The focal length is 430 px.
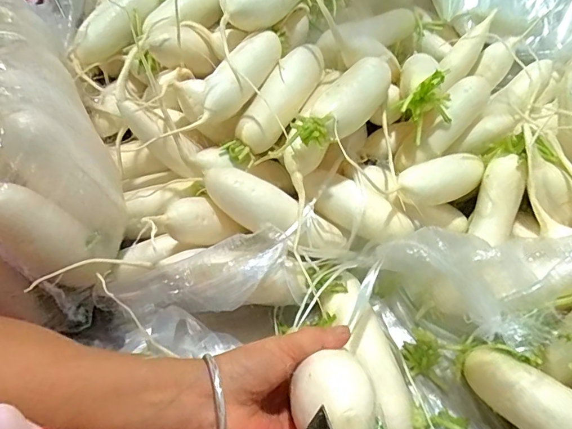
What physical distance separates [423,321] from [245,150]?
0.976ft

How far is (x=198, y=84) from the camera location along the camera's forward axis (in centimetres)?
55.3

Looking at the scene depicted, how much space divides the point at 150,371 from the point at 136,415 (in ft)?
0.083

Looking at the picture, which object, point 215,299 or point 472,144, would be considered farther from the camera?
point 472,144

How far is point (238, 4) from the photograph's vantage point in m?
0.526

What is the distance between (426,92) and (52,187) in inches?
16.75

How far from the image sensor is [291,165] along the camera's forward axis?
52.1cm

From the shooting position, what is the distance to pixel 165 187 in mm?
562

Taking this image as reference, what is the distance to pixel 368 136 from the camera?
24.36 inches

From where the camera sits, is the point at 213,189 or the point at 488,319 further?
the point at 213,189

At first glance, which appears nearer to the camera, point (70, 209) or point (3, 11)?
point (70, 209)

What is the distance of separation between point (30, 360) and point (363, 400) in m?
0.205

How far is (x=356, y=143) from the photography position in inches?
23.25

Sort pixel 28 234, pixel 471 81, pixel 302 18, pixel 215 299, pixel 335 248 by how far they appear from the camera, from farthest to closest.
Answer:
1. pixel 302 18
2. pixel 471 81
3. pixel 335 248
4. pixel 215 299
5. pixel 28 234

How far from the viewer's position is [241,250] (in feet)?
1.566

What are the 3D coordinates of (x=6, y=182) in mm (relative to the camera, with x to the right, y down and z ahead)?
(-243, -28, 376)

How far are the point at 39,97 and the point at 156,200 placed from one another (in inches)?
7.08

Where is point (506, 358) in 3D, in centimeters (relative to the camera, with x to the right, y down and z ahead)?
(22.4, 14.7, 44.0)

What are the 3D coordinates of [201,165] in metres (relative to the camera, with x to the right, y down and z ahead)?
(-0.099, -0.058, 0.508)

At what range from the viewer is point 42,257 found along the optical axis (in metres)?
0.412

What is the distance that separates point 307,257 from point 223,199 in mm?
115

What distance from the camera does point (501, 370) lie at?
1.423 ft

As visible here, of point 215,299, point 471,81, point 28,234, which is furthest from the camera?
point 471,81
